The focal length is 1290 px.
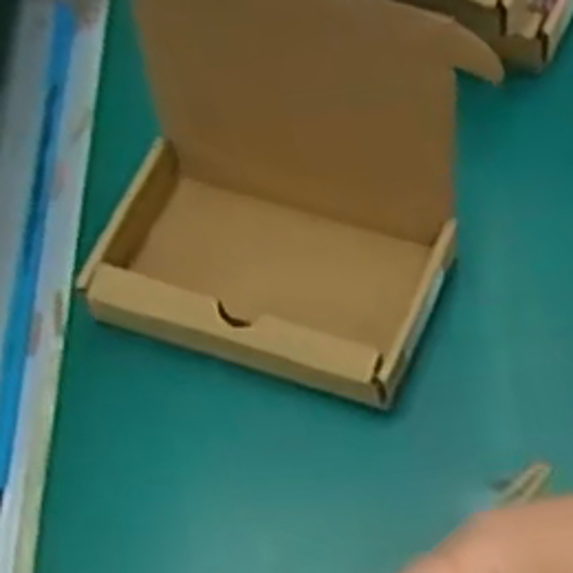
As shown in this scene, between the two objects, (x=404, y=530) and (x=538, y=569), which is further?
(x=404, y=530)

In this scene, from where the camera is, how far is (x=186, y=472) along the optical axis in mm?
510

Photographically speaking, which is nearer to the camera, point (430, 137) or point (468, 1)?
point (430, 137)

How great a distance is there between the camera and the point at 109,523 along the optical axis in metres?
0.507

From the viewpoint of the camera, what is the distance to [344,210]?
1.788ft

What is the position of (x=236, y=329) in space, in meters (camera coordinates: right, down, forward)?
(-0.019, 0.017, 0.502)

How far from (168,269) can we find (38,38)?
12.6 centimetres

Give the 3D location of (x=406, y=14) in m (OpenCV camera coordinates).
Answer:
(0.041, -0.093, 0.442)

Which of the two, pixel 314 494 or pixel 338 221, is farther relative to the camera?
pixel 338 221

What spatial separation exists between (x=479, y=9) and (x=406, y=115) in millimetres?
81

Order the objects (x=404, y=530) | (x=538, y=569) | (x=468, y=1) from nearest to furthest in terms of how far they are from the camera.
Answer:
1. (x=538, y=569)
2. (x=404, y=530)
3. (x=468, y=1)

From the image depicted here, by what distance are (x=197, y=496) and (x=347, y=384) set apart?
73 millimetres

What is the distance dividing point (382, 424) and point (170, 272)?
140 mm

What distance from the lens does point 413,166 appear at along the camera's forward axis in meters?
0.506

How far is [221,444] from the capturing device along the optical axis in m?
0.510

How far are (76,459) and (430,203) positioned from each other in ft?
0.571

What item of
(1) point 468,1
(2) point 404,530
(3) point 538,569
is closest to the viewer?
(3) point 538,569

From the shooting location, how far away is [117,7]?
1.636ft

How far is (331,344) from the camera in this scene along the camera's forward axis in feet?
1.607

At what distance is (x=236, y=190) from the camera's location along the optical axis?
1.847 feet

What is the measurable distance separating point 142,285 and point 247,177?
7.4 centimetres

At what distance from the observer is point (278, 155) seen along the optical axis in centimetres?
53.8

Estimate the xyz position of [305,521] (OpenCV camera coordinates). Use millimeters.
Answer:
(7, 89, 492)
